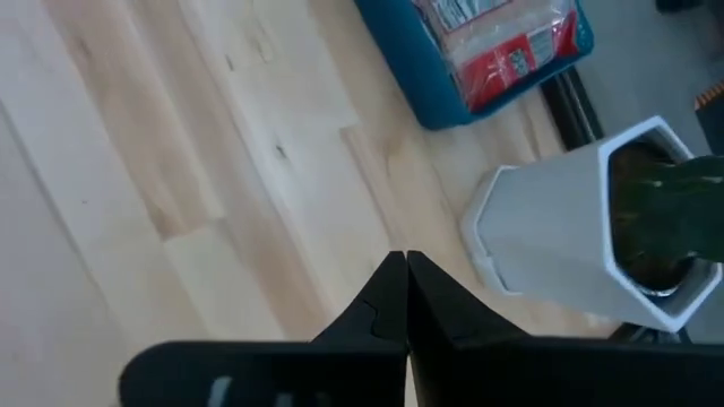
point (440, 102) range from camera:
30 cm
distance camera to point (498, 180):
33 cm
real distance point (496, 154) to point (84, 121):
34 cm
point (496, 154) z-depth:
37 cm
